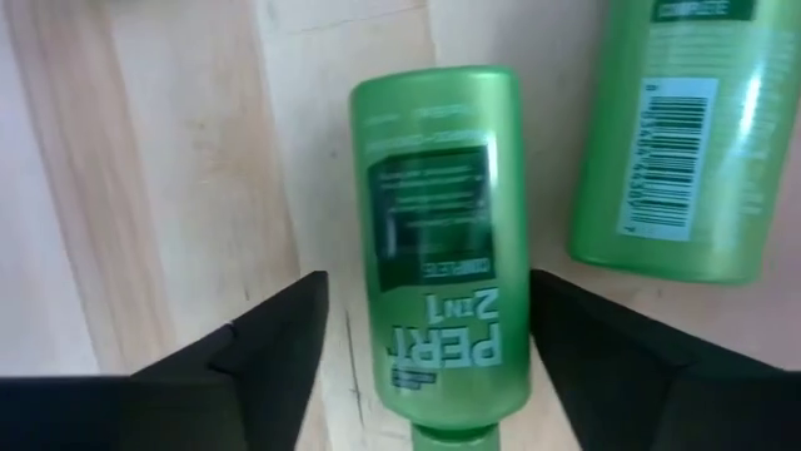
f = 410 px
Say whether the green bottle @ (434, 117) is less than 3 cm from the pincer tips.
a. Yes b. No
b
